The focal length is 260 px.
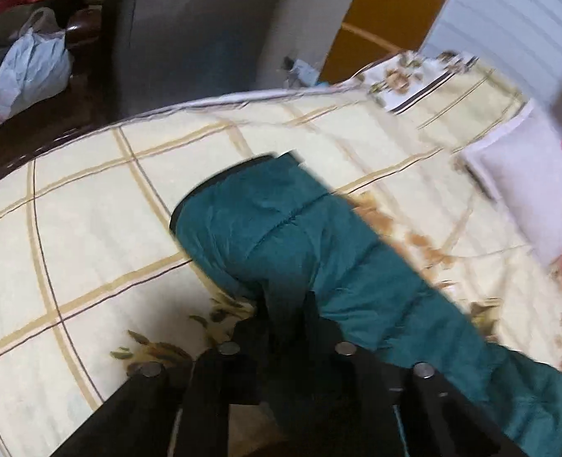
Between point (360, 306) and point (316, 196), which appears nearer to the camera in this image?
point (360, 306)

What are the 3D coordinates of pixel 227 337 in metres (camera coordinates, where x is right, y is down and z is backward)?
(-0.028, 0.056, -0.121)

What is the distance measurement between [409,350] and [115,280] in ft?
0.541

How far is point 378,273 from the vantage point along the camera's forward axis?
139 millimetres

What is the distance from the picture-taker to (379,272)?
13.9cm

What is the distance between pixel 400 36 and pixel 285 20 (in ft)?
1.933

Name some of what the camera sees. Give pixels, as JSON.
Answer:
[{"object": "white plastic bag", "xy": [32, 68]}]

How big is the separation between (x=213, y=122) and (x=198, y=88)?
2.648 feet

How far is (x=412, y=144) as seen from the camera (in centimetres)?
33.5

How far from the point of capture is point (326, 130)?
264 mm

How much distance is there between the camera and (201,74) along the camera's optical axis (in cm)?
80.7

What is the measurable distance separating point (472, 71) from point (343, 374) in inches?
33.52

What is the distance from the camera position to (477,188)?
400 mm

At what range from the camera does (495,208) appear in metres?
0.374

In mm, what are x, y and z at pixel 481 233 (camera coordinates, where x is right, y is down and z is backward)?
(272, 6, -268)

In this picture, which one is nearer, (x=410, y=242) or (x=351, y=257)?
(x=351, y=257)

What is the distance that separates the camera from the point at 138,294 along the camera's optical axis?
11.8cm
